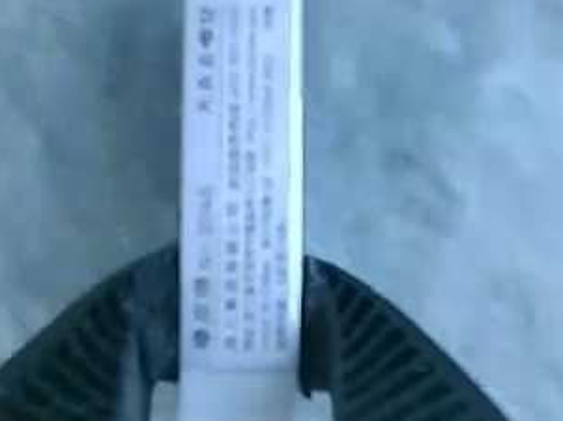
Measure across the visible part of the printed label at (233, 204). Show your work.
Real size ≈ 1.6 cm
Edges: (180, 204), (301, 205)
Apparent size = √((301 − 180)² + (205 − 204)²) = 121 px
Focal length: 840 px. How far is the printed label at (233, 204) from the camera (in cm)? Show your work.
Depth = focal length × real size ÷ apparent size = 840 × 1.6 ÷ 121 = 11.1 cm
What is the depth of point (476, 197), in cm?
13.2
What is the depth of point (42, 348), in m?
0.103
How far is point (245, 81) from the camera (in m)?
0.113
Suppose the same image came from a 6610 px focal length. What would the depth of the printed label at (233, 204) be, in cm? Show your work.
Depth = focal length × real size ÷ apparent size = 6610 × 1.6 ÷ 121 = 87.4 cm
